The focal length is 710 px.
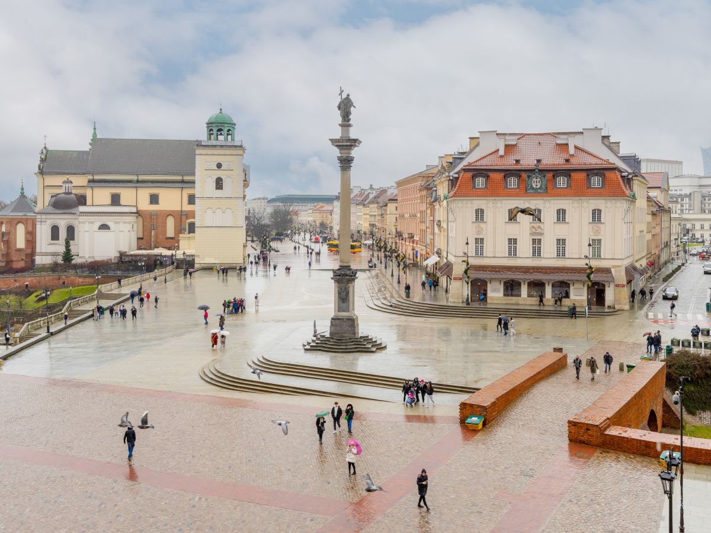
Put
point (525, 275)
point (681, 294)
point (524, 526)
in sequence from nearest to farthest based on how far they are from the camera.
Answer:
1. point (524, 526)
2. point (525, 275)
3. point (681, 294)

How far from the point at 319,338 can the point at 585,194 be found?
78.0ft

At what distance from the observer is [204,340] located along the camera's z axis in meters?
39.2

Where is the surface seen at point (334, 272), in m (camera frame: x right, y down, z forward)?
(-1.05, 0.31, 35.56)

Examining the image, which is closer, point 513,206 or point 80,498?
point 80,498

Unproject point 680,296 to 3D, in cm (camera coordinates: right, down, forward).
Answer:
(2597, 239, 5683)

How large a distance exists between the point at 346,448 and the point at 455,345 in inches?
652

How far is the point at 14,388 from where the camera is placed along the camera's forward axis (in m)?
28.3

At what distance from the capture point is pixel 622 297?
4800cm

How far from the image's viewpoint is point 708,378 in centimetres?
2955

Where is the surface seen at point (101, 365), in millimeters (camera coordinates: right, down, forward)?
(-11714, 4580, 32863)

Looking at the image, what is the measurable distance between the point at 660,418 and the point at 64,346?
98.0 ft

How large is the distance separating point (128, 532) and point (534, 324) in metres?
32.3

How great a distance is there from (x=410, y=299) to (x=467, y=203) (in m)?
8.11

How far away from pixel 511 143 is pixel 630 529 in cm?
4136

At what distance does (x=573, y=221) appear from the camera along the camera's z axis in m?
49.0

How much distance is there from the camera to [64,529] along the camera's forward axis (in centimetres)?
1483

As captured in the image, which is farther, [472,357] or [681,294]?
[681,294]

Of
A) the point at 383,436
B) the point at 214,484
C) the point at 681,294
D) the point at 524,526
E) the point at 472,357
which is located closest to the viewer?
the point at 524,526

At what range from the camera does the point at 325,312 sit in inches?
1961

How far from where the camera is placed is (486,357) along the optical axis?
32178 mm

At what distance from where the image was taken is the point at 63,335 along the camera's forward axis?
42.8 meters

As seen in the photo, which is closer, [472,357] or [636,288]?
[472,357]
